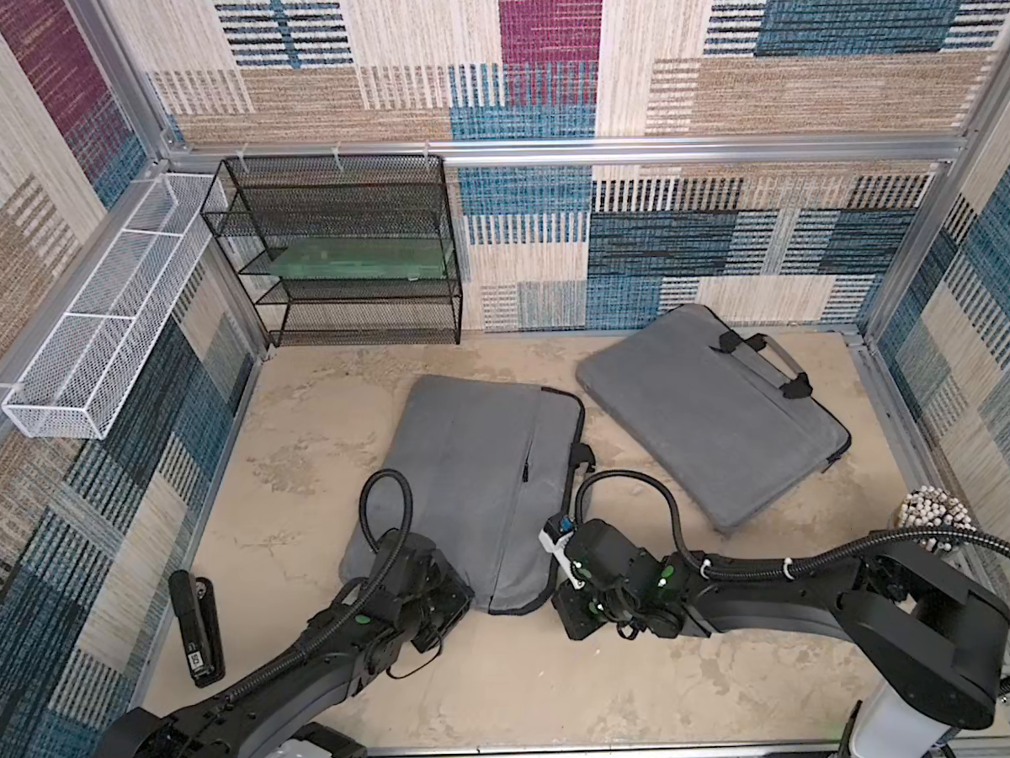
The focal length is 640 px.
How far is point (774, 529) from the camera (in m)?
0.978
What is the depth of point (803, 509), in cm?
99.9
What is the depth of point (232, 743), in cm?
45.3
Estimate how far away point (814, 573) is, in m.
0.533
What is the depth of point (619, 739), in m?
0.796
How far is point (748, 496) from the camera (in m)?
0.986
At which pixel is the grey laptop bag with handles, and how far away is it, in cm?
(736, 434), 103.6 cm
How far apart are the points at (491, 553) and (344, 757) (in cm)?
32.7
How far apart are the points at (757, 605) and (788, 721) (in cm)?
35.3
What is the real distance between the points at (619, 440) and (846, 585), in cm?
59.1
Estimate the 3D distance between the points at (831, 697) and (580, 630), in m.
0.344
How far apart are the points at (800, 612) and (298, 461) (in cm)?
81.8
